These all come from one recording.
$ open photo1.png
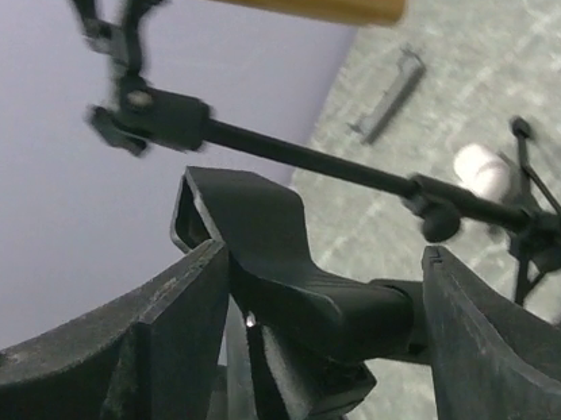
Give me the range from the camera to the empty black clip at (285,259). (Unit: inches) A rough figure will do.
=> 6 inches
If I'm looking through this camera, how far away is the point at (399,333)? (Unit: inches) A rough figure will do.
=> 5 inches
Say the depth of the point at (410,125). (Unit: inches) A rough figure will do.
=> 22 inches
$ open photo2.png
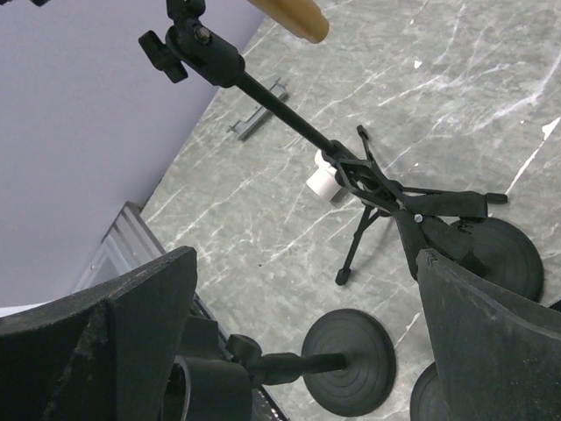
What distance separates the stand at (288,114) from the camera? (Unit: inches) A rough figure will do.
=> 10 inches
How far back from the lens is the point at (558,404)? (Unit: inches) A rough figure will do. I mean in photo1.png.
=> 2 inches
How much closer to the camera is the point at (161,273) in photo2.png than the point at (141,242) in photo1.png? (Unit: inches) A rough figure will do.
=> 26 inches
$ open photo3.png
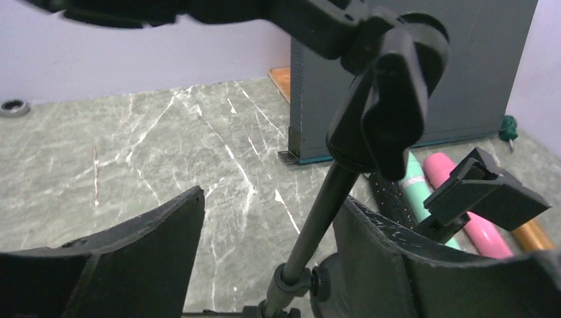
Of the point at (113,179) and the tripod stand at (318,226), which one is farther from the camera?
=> the point at (113,179)
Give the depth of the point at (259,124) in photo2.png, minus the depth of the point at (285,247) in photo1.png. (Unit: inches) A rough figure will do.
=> 17 inches
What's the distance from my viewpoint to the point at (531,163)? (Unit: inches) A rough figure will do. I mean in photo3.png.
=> 22 inches
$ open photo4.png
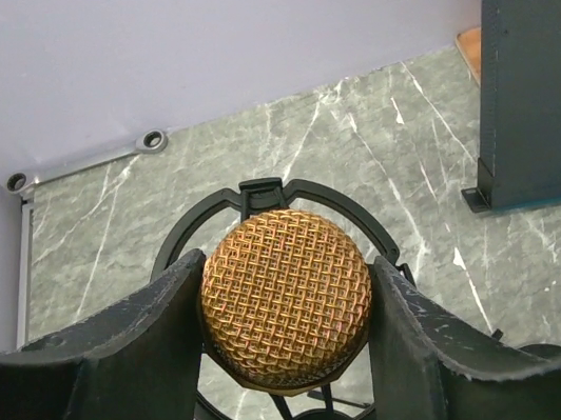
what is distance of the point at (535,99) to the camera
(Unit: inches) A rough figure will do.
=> 16 inches
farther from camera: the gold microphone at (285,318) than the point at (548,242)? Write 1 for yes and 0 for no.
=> 0
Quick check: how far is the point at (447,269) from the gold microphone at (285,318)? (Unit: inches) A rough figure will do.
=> 16 inches
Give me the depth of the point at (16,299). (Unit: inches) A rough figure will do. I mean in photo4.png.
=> 24 inches
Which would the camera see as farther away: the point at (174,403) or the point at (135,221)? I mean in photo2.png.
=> the point at (135,221)
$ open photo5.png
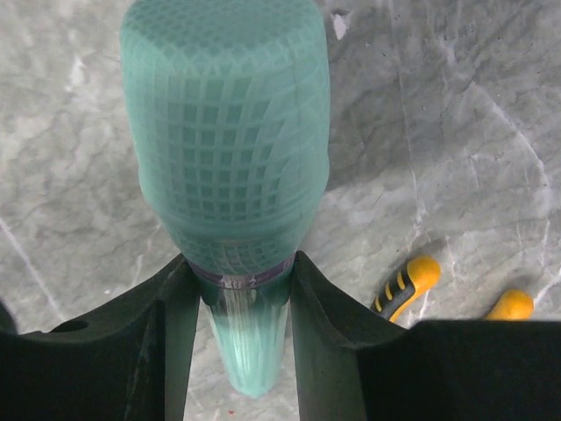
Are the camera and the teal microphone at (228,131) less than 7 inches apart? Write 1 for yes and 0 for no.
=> 1
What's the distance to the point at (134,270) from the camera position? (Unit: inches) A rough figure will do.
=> 9 inches
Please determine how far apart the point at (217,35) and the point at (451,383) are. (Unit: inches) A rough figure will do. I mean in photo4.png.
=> 21 inches
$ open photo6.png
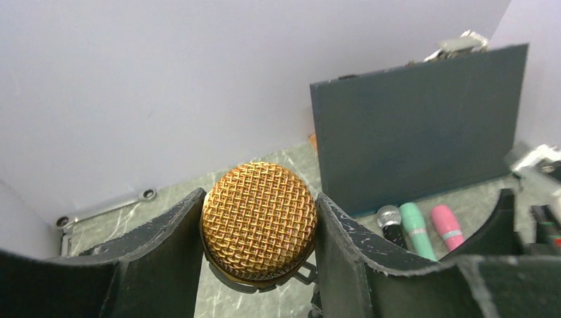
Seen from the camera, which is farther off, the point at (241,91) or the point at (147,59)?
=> the point at (241,91)
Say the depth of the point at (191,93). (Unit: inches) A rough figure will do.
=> 24 inches
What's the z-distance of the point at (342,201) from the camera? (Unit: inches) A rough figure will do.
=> 25 inches
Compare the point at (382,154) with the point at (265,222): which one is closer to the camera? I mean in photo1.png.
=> the point at (265,222)
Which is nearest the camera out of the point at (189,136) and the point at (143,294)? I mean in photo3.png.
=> the point at (143,294)
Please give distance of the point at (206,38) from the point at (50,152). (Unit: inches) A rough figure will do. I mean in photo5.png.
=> 6 inches
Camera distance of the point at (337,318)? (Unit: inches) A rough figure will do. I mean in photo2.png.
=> 17 inches
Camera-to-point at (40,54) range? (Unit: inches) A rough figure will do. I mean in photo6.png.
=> 19 inches
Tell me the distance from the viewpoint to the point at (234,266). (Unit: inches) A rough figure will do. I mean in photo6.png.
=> 5 inches
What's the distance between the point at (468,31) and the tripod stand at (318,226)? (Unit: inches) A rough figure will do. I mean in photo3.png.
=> 19 inches
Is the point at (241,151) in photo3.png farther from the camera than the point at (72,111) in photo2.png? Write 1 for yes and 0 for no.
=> 0
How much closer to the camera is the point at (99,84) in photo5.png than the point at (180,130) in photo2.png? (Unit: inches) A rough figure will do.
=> 23 inches
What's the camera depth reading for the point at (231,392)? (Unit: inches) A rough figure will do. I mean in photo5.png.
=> 11 inches
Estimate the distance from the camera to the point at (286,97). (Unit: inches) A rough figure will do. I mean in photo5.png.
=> 3 inches
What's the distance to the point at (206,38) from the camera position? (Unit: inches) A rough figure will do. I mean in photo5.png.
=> 3 inches
